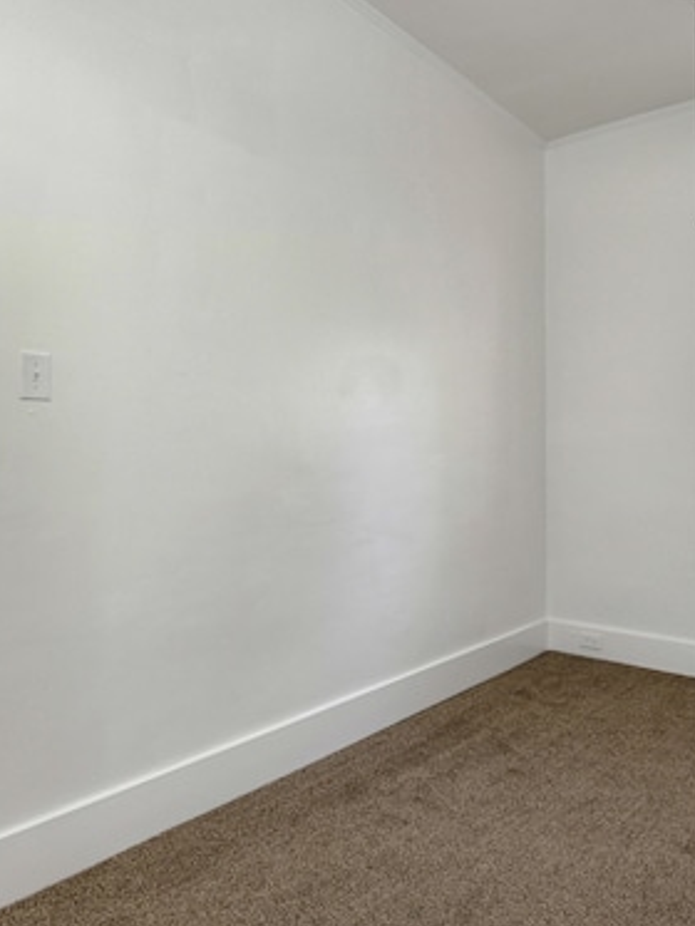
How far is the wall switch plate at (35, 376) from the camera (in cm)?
191.3
